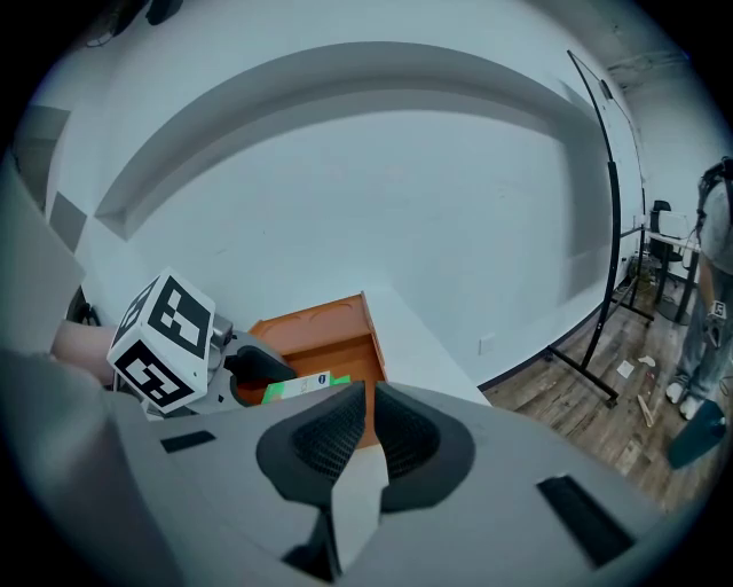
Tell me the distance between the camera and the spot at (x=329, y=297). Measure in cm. 59.7 centimetres
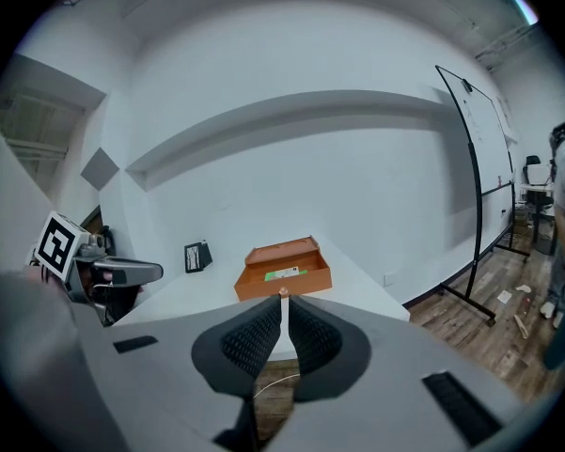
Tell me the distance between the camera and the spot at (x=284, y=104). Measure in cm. 65.1 centimetres
